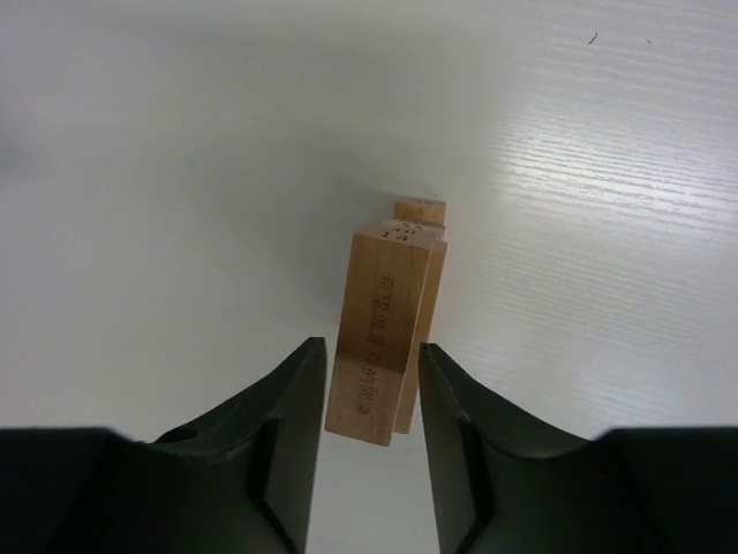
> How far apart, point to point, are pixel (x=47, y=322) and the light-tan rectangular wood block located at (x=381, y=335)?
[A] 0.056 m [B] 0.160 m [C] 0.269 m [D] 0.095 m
[C] 0.269 m
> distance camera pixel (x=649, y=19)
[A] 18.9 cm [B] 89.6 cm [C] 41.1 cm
[A] 18.9 cm
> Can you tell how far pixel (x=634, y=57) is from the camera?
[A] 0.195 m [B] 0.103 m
[A] 0.195 m
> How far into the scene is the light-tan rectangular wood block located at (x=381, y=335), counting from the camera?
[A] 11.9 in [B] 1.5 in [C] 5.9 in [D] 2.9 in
[C] 5.9 in
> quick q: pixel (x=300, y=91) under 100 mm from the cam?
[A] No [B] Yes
[A] No
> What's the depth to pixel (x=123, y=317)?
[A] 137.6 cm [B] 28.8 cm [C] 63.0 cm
[B] 28.8 cm
